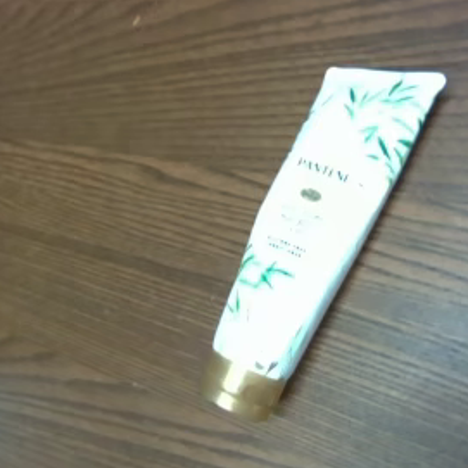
Query: I'm about to grab the tube at <360, 132>. How wide is it, in inches? Format: JSON
Result: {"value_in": 2.4}
Query: Give me the range from the camera to the tube at <360, 132>. [inches] Format: JSON
Result: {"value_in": 12.3}
Query: What's the end-to-end length of the tube at <360, 132>, in inches? Format: JSON
Result: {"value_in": 8.5}
